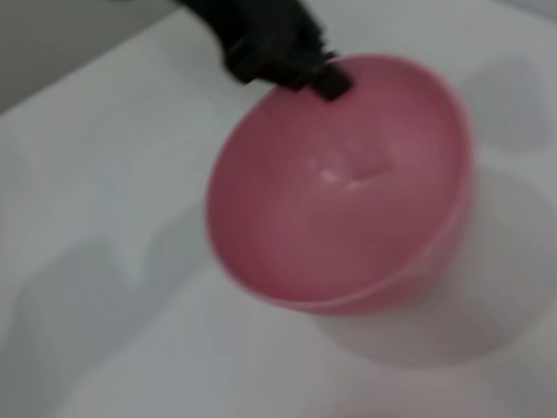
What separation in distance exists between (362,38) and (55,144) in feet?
1.041

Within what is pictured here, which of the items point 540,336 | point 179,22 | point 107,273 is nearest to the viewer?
point 540,336

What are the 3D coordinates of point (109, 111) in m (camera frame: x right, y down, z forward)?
(-0.171, -0.099, 0.614)

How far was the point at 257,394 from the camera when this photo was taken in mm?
350

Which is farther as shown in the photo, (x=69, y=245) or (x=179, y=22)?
(x=179, y=22)

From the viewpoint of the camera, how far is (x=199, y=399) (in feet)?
1.179

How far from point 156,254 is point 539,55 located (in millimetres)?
331

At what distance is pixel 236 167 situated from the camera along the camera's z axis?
0.370 m

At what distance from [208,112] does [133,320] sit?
0.220 metres

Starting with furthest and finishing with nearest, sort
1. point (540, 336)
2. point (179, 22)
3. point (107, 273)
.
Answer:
point (179, 22)
point (107, 273)
point (540, 336)

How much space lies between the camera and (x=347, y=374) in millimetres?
343

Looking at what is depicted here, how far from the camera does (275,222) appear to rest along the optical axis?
0.375 meters

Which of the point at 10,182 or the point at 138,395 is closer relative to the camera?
the point at 138,395

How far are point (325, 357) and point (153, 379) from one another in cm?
11.0

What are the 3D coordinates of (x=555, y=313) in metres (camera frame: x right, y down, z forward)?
(0.152, 0.057, 0.331)

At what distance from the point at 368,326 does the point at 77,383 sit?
0.194 metres

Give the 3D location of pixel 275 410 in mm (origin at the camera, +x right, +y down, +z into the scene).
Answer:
(-2, 114, 339)

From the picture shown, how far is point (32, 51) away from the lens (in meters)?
0.767

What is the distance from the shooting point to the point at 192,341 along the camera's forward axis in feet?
1.274

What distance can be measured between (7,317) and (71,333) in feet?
0.235

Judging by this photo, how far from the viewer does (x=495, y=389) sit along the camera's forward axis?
1.018 feet

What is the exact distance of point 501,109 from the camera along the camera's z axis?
441 millimetres

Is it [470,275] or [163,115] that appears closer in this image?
[470,275]
